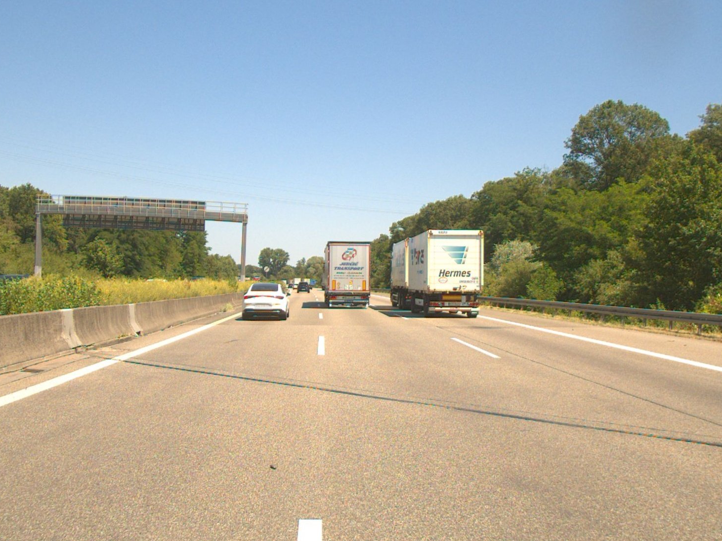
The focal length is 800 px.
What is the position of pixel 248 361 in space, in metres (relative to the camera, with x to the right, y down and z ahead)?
(-2.10, 1.63, 14.89)

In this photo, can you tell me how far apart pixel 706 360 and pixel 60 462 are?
14065mm

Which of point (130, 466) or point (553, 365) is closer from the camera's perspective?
point (130, 466)

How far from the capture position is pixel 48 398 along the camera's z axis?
10.1m

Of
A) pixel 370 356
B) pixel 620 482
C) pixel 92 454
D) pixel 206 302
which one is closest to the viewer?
pixel 620 482

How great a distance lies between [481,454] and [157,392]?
5289 millimetres

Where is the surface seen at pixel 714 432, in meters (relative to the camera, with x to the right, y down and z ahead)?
(3.64, 1.59, 8.35)

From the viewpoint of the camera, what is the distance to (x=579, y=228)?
49.5 meters

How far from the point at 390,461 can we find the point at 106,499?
242cm

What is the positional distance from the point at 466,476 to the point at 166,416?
3.84m

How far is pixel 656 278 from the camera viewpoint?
37644 millimetres

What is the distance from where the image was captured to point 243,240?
74421 mm

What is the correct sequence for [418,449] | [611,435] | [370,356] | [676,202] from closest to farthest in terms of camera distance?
[418,449], [611,435], [370,356], [676,202]

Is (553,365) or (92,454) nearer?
(92,454)

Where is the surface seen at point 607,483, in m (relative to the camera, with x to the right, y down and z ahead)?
(1.87, 1.54, 6.12)

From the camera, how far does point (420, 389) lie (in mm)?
11397

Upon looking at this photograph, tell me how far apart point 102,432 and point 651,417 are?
605cm

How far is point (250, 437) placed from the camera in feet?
25.4

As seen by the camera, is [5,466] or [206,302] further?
[206,302]

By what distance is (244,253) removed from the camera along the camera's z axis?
244 ft

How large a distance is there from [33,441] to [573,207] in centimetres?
4541

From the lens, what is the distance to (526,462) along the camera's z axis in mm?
6764

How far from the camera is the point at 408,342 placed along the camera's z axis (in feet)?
66.6
